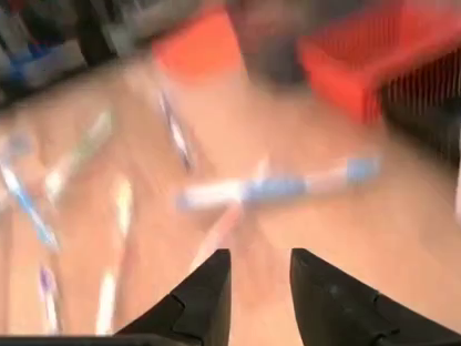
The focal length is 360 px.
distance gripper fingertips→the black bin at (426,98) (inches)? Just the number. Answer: 13.1
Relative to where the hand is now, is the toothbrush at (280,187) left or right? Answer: right
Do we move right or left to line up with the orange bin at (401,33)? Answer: right
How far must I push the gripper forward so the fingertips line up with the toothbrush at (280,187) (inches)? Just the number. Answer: 8.9
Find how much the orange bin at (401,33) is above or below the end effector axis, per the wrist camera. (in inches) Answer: up by 3.7
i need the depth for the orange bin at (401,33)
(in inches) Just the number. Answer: 16.9
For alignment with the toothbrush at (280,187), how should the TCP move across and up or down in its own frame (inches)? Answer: right by 1.7, down by 2.0
